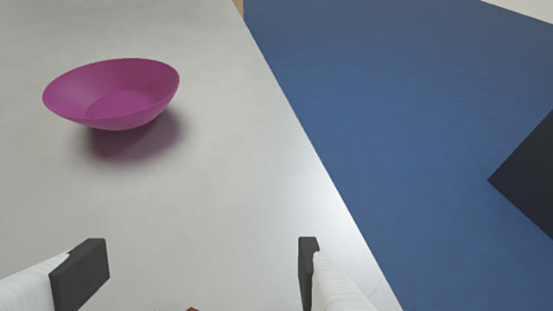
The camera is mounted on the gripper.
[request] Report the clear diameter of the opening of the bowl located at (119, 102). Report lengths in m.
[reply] 0.11 m.
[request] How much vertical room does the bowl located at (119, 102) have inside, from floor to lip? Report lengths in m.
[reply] 0.03 m.
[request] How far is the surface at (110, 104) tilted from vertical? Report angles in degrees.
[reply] 90°.
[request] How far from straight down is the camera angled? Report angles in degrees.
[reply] 47°.
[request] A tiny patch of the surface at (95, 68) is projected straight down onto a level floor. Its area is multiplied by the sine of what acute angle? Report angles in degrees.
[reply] 29°.
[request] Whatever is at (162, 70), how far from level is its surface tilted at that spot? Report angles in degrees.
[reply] 58°.
